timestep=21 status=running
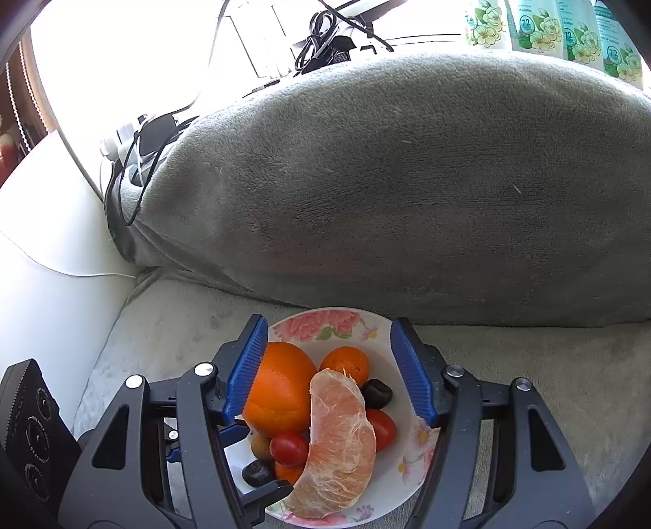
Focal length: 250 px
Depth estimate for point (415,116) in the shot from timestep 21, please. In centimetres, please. 8.3 centimeters or so.
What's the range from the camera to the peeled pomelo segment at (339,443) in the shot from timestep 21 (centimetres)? That's 10.9 centimeters.
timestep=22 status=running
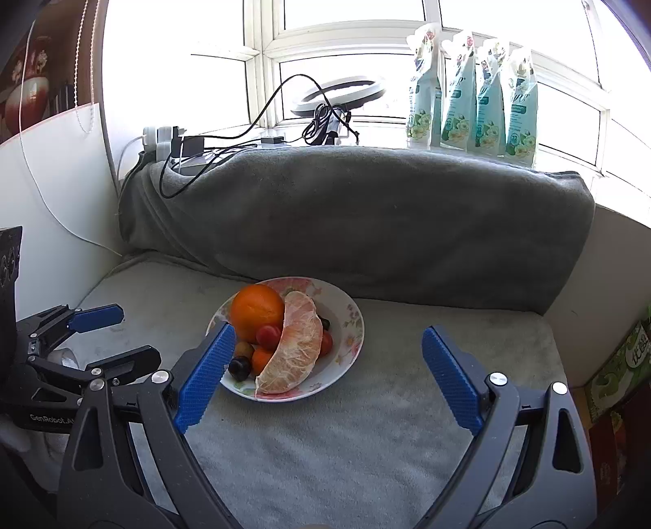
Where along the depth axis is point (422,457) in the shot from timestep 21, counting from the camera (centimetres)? Looks like 10.8 centimeters.
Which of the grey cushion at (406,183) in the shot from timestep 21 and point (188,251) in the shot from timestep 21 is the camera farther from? That's point (188,251) in the shot from timestep 21.
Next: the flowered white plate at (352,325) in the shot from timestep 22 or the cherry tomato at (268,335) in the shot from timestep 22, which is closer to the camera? It's the cherry tomato.
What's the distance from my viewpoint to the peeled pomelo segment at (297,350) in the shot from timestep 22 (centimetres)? 21.3 centimeters or so.
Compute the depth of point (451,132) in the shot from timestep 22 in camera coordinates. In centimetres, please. About 34.9 centimeters from the camera.
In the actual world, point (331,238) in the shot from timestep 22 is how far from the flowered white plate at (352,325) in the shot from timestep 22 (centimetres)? approx 10.7 centimeters
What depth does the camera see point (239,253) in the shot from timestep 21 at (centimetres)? About 19.2 centimeters.
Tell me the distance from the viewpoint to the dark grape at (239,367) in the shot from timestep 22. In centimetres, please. I'd estimate 20.9 centimeters.
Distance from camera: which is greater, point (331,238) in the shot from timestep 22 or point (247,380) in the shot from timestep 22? Point (331,238) in the shot from timestep 22 is farther.
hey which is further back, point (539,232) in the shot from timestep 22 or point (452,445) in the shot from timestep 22 Point (539,232) in the shot from timestep 22 is farther.
